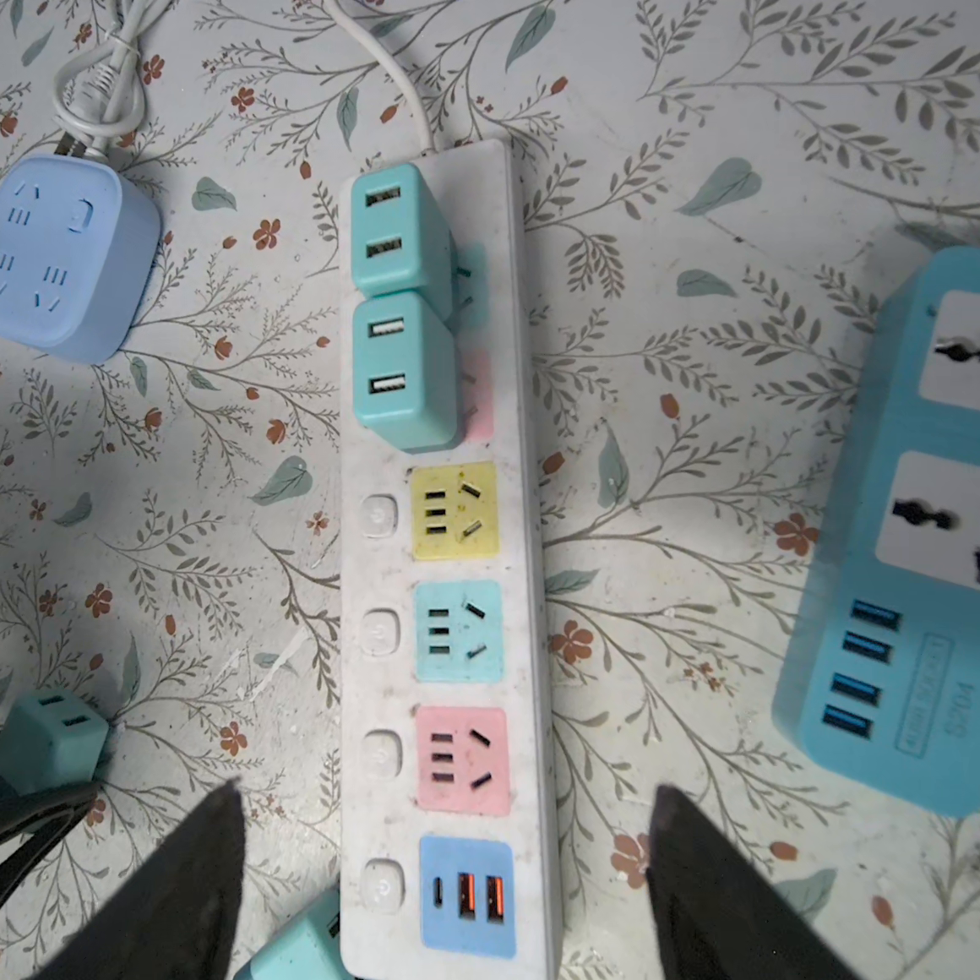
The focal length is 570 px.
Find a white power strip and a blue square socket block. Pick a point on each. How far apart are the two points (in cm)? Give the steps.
White power strip: at (394, 715), depth ~ 21.4 cm
Blue square socket block: at (73, 226), depth ~ 29.9 cm
Gap across the image ~ 27.4 cm
Depth gap = 29.9 - 21.4 = 8.5 cm
Straight-line distance = sqrt(gap across the image**2 + depth gap**2) = sqrt(27.4**2 + 8.5**2) = 28.7 cm
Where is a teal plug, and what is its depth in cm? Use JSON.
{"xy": [293, 977], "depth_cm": 21.6}
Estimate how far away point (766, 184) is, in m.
0.228
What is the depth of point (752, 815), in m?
0.201
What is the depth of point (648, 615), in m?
0.220
